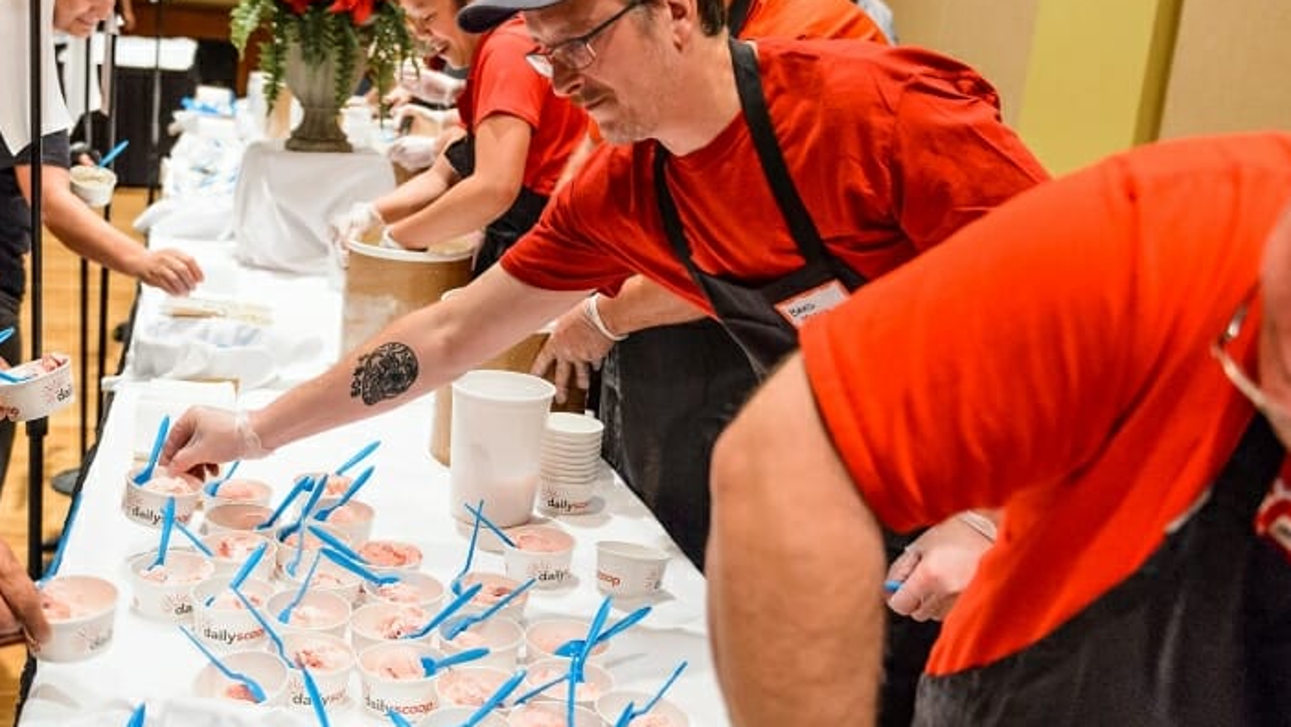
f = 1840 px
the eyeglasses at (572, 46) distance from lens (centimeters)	199.4
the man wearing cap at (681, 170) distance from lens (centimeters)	207.3
